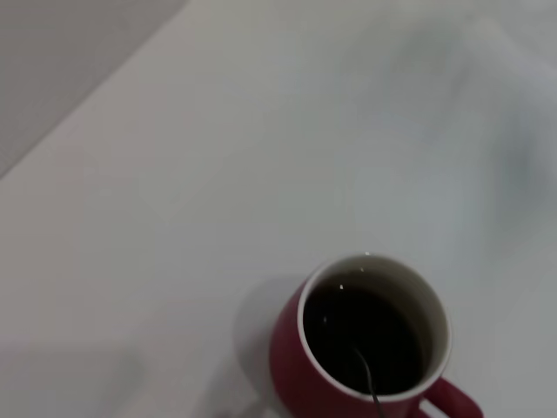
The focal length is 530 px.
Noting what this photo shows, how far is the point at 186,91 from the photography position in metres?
0.453

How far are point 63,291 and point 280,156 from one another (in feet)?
0.624

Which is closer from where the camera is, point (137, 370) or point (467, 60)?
point (137, 370)

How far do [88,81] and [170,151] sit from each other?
88mm

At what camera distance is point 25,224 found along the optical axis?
36.9cm

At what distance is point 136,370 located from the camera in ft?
1.072

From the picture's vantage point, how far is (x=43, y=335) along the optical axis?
0.331m

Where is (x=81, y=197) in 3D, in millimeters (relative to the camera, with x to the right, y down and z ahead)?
(-138, -10, 386)

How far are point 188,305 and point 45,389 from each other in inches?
3.78

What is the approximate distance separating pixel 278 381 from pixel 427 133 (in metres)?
0.266

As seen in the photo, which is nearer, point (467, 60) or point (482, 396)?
point (482, 396)

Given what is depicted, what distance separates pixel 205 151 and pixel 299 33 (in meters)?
0.171

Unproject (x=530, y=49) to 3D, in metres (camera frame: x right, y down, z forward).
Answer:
(0.260, -0.164, 0.541)

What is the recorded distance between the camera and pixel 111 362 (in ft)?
1.075

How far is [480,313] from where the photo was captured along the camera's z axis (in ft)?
1.230

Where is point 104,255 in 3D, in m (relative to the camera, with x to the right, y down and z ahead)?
(-0.115, 0.030, 0.364)

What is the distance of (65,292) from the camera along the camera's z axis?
0.347m

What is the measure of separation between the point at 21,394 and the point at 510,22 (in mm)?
558

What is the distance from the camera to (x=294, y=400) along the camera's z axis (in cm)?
28.6

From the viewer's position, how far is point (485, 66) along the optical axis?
1.700 feet

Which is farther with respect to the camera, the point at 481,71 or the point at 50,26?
the point at 481,71
